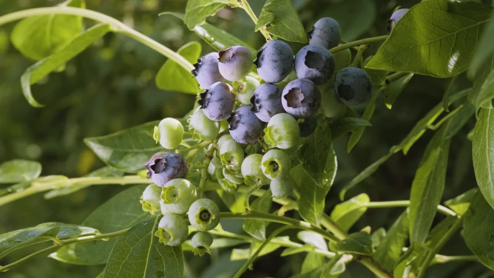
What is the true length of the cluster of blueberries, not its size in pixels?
I'd guess 11.4 cm.
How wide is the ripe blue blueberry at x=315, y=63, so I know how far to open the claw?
Maybe 1.4 cm.
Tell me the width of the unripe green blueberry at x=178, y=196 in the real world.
Roughly 1.2 cm.
